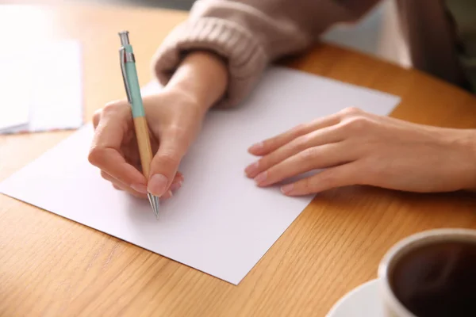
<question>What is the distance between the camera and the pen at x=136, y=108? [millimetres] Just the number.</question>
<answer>556</answer>
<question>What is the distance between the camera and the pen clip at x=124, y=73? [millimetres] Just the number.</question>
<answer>561</answer>
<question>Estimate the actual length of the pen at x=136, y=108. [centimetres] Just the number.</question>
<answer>12.9</answer>
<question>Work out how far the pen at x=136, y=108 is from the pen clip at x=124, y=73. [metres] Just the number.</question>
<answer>0.027</answer>
